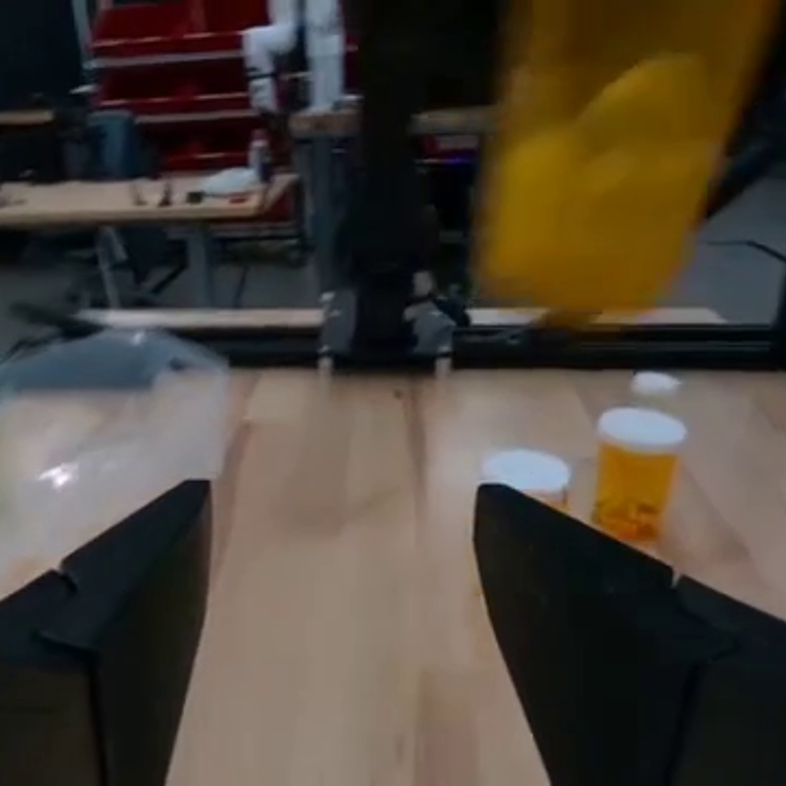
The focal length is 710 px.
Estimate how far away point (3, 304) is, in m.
3.865
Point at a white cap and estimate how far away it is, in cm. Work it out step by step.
Position in the image: (640, 429)
Edge pixels: (599, 431), (686, 431)
Size in pixels = 686 − 599 = 87 px
True size ≈ 4.6 cm
Depth = focal length × true size / size in pixels = 710 × 4.6 / 87 = 37.5 cm
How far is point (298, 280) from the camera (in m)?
3.492
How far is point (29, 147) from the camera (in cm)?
328.6
